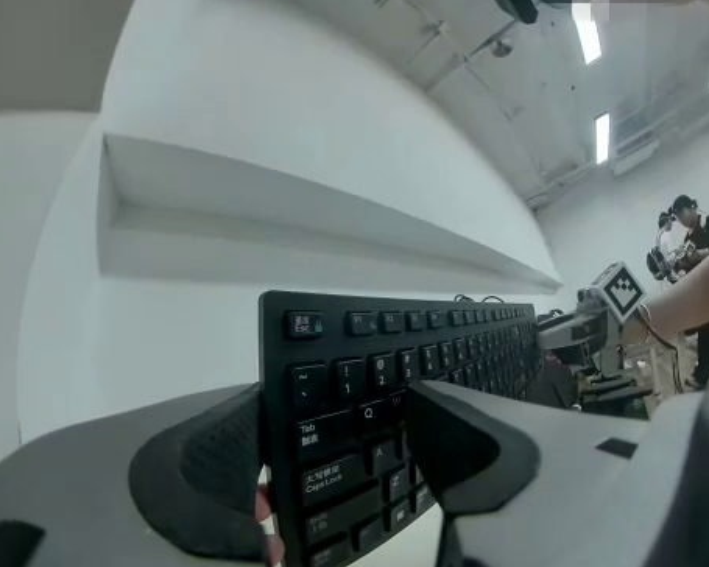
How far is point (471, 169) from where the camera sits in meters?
1.296

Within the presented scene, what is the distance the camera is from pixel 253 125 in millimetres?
340

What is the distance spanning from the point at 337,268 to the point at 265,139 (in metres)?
0.340

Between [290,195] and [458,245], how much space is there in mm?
677

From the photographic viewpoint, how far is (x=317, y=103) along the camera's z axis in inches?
18.95

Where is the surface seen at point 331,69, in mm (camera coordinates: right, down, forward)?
(-70, -719, 608)

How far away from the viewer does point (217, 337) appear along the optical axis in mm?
366

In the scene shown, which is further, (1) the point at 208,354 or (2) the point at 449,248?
(2) the point at 449,248

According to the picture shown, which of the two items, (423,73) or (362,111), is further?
(423,73)

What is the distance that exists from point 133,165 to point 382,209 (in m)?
0.497

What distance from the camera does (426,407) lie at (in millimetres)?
99

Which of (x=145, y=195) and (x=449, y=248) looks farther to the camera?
(x=449, y=248)

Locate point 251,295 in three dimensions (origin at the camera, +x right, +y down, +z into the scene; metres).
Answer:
(-0.199, 0.024, 0.431)

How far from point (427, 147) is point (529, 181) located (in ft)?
10.140

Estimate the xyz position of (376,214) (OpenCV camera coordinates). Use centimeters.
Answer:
(5.3, -16.7, 54.8)

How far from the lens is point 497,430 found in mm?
67

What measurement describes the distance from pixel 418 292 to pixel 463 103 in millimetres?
1987

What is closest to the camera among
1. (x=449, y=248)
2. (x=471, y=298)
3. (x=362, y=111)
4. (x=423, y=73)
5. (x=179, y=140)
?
(x=179, y=140)

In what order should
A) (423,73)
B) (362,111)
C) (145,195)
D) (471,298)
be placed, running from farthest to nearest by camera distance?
(423,73), (471,298), (362,111), (145,195)

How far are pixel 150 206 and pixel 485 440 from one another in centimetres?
54.6

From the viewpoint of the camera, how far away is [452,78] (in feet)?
4.667

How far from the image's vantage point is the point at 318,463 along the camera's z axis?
0.090 m

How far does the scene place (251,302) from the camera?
0.426 meters
